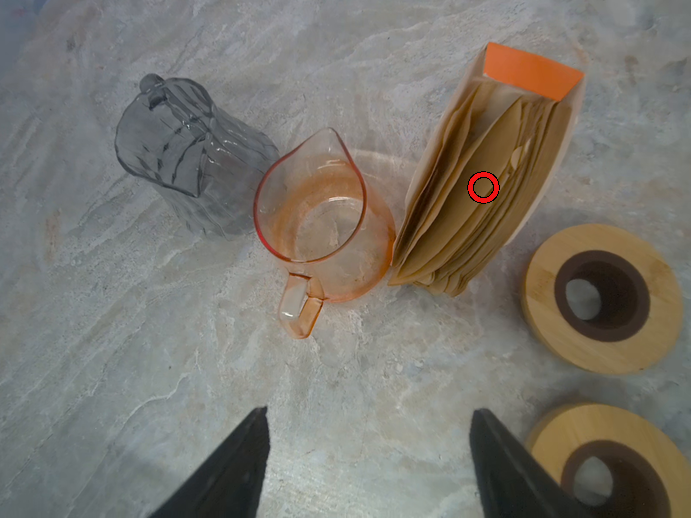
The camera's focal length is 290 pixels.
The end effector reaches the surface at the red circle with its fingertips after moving 7cm right, 5cm up and 11cm forward.
